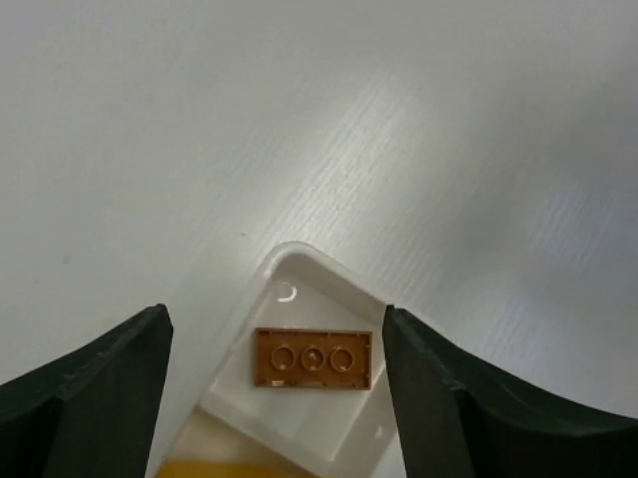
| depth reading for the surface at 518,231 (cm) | 32 |
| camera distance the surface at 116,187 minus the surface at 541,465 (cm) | 23 |
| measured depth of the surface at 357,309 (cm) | 29 |
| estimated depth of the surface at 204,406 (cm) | 28 |
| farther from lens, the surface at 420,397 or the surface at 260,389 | surface at 260,389 |
